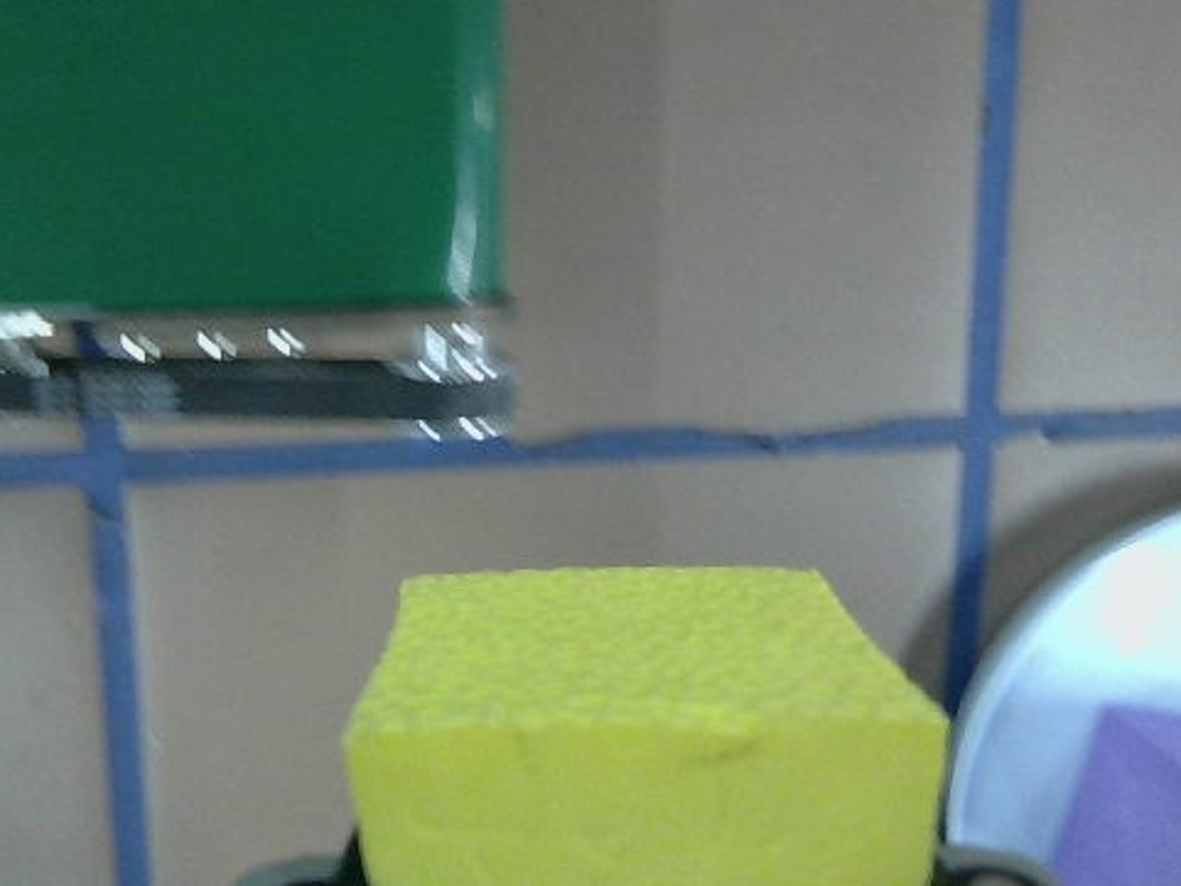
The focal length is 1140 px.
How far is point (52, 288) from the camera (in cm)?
22.0
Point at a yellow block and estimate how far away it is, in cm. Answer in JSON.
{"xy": [617, 766], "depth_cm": 11.8}
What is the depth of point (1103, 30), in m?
0.31
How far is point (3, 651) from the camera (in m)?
0.30
